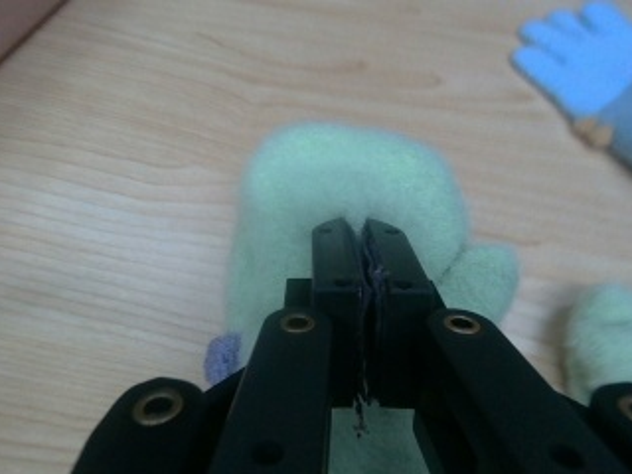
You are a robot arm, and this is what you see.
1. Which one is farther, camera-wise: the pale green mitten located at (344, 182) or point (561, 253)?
point (561, 253)
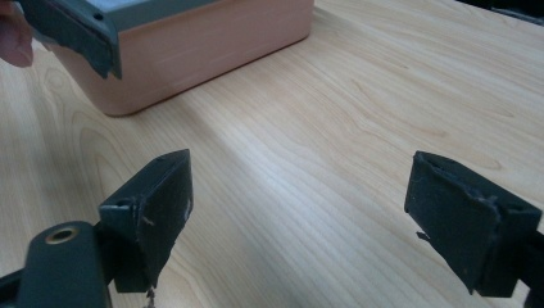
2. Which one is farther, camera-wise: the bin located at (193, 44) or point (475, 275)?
bin located at (193, 44)
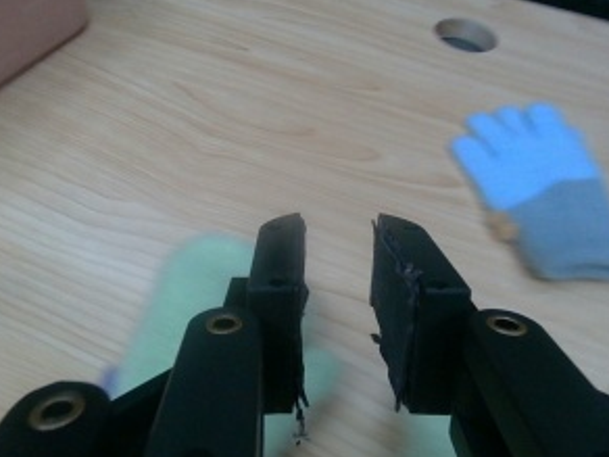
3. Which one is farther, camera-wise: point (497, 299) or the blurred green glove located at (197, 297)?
point (497, 299)
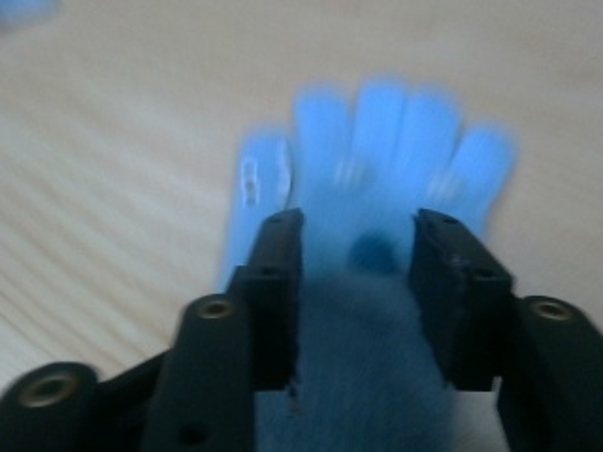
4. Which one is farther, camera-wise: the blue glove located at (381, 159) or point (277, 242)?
blue glove located at (381, 159)
